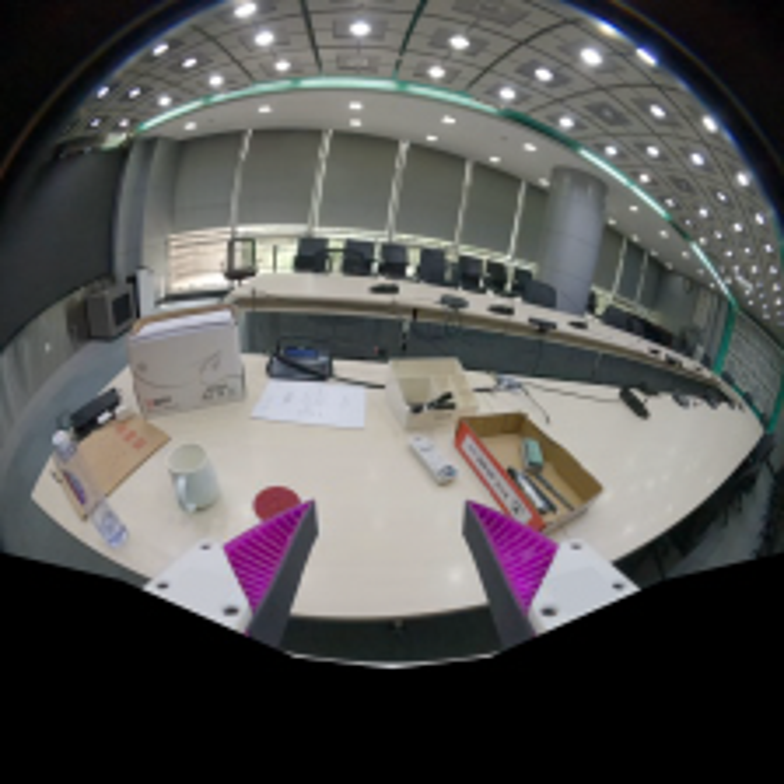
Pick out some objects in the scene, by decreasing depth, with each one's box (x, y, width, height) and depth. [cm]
- black office chair: [511, 266, 21, 32]; 578.4 cm
- black office chair: [483, 262, 25, 32]; 565.3 cm
- black office chair: [458, 256, 25, 34]; 533.6 cm
- black office chair: [378, 242, 32, 38]; 502.2 cm
- black office chair: [416, 248, 32, 39]; 501.4 cm
- black office chair: [340, 238, 34, 38]; 461.3 cm
- black office chair: [294, 238, 38, 35]; 424.4 cm
- black office chair: [522, 280, 34, 28]; 339.5 cm
- black office chair: [602, 304, 28, 28]; 339.3 cm
- beige open box: [385, 357, 95, 73]; 83.2 cm
- white paper sheet: [252, 378, 112, 49]; 82.5 cm
- beige open box: [455, 413, 147, 119]; 80.2 cm
- teal small box: [522, 438, 20, 31]; 70.4 cm
- white remote control: [410, 434, 48, 49]; 67.7 cm
- white cardboard box: [130, 304, 115, 112]; 61.0 cm
- red round coaster: [252, 486, 49, 36]; 50.7 cm
- white mug: [168, 444, 52, 70]; 41.1 cm

